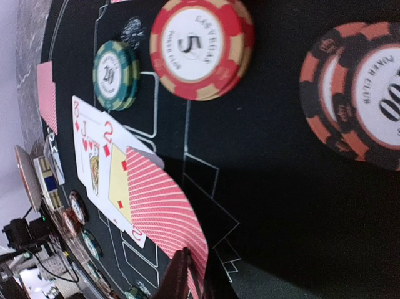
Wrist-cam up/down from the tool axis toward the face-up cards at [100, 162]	Up.
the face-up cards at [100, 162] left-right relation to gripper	Left.
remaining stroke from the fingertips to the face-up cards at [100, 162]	7.4cm.
